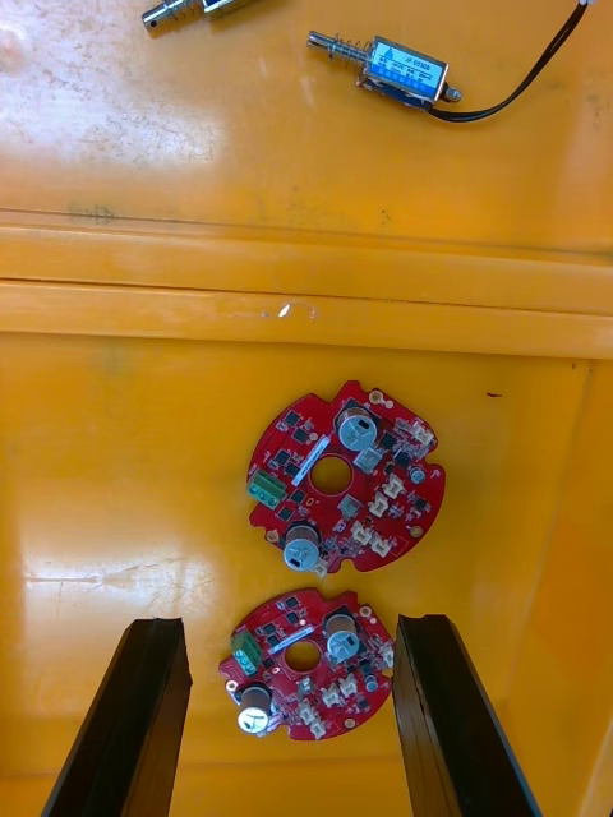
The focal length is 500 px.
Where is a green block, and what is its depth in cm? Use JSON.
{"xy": [267, 489], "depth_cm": 22.6}
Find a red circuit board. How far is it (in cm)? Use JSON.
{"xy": [307, 614], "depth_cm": 26.3}
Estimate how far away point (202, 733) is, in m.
0.29
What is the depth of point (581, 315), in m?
0.16
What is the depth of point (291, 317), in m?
0.15
